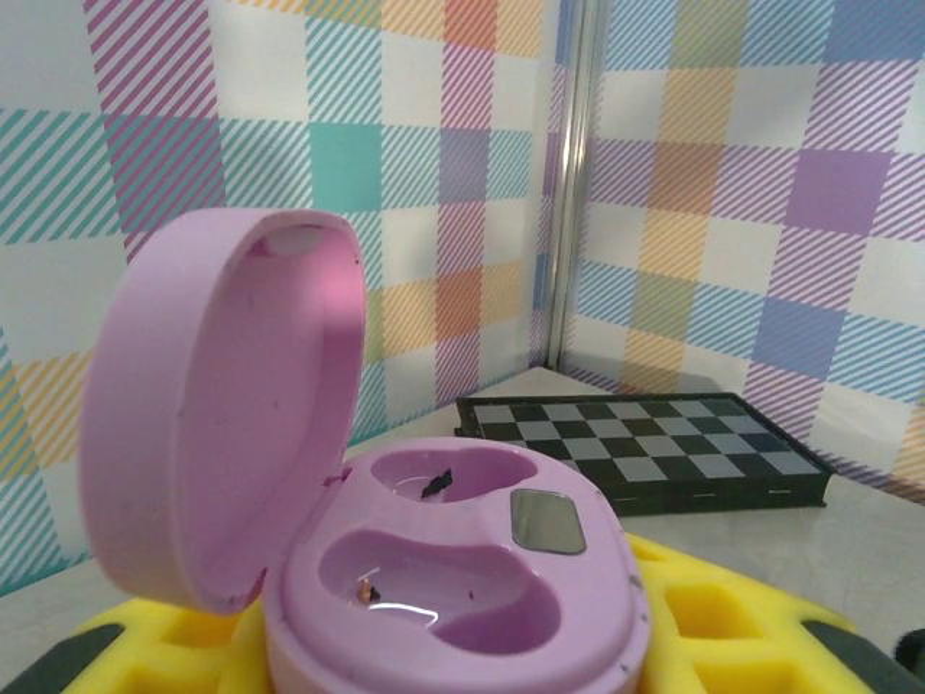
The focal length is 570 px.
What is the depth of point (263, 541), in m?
0.070
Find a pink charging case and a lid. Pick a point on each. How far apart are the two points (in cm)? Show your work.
Pink charging case: at (220, 495), depth ≈ 6.7 cm
Lid: at (223, 382), depth ≈ 6.6 cm
Difference in the image plane ≈ 1.3 cm
Depth difference = 6.7 - 6.6 = 0.1 cm
Total distance = sqrt(difference in the image plane^2 + depth difference^2) = sqrt(1.3^2 + 0.1^2) = 1.3 cm
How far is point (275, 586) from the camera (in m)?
0.061
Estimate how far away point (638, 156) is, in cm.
78.1
